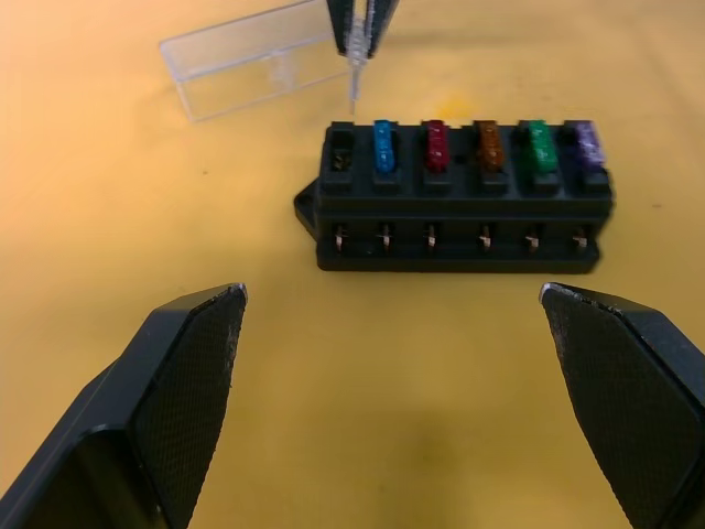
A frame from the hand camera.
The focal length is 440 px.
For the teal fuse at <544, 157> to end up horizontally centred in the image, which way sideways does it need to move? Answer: left
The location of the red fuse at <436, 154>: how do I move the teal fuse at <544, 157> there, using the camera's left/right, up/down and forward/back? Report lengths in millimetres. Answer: left by 34 millimetres, then up by 1 millimetre, then forward by 2 millimetres
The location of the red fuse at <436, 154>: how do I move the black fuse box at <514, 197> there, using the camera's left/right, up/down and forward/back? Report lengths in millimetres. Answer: left by 24 millimetres, then up by 14 millimetres, then forward by 3 millimetres
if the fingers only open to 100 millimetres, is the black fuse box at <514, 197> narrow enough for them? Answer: yes
